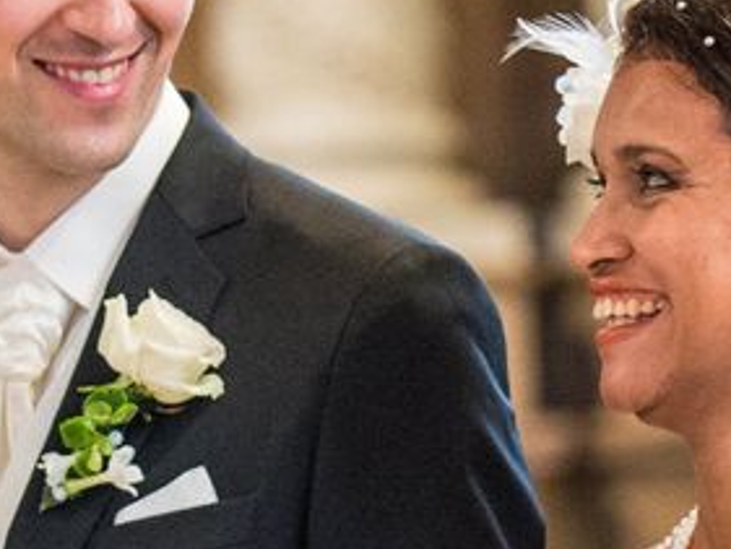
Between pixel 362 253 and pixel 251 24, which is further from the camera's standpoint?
pixel 251 24

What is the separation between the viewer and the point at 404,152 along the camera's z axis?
690cm

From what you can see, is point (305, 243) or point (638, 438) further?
point (638, 438)

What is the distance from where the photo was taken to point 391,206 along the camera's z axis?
678 cm

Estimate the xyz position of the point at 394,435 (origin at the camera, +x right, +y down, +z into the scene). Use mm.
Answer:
(24, 137, 2144)

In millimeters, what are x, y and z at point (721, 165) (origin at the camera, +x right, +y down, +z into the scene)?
(306, -94, 2151)

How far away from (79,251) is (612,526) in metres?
4.31

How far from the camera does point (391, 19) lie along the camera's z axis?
697 cm

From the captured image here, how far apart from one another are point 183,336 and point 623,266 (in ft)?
1.26

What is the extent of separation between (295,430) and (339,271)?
0.48 ft

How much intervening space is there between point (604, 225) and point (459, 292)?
14 centimetres

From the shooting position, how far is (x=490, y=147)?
6858 mm

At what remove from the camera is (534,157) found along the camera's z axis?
22.4ft

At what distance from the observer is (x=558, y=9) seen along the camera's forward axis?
6924mm

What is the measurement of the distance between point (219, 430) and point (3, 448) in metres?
0.23

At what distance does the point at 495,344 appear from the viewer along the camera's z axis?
223 cm

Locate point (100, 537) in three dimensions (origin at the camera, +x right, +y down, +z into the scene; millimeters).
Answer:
(-229, 227, 2182)

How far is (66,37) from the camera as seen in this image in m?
2.21

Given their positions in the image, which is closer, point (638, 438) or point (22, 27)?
point (22, 27)

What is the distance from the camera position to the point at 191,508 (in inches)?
85.6

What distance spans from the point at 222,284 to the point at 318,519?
0.82 ft
